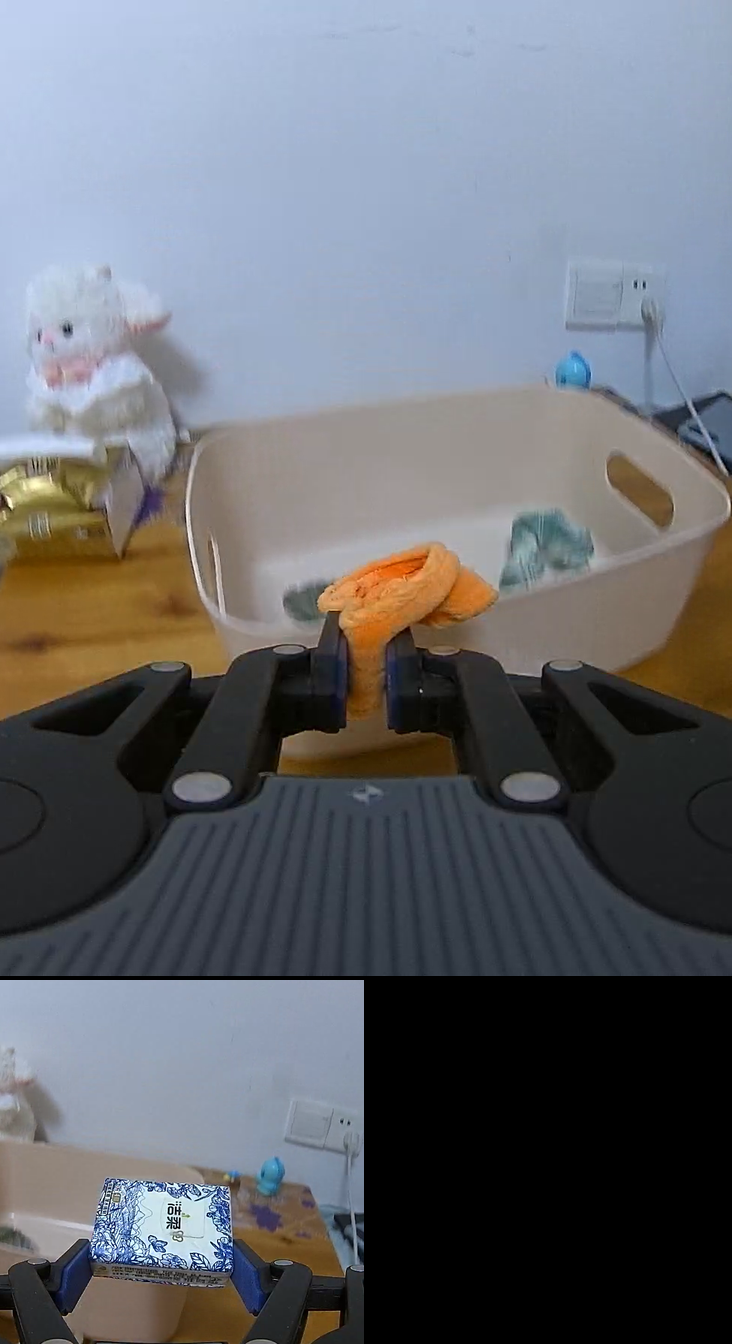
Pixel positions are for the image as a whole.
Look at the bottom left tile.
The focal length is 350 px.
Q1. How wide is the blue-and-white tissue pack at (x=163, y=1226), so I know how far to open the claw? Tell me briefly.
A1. About 5.4 cm.

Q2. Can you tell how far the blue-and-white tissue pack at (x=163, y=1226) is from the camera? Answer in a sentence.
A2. The depth is 13.4 cm.

